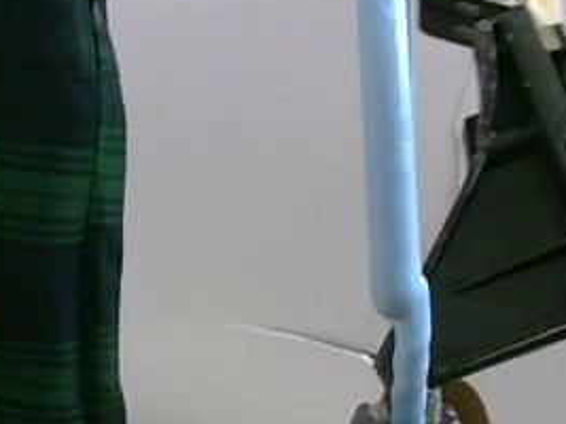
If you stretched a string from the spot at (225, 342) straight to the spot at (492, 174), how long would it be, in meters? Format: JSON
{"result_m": 0.570}
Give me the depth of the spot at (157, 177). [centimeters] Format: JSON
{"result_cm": 81.9}
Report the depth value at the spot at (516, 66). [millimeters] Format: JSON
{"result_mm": 281}
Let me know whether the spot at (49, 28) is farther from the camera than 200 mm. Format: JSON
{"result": true}
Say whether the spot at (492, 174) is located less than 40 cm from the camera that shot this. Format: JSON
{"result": true}
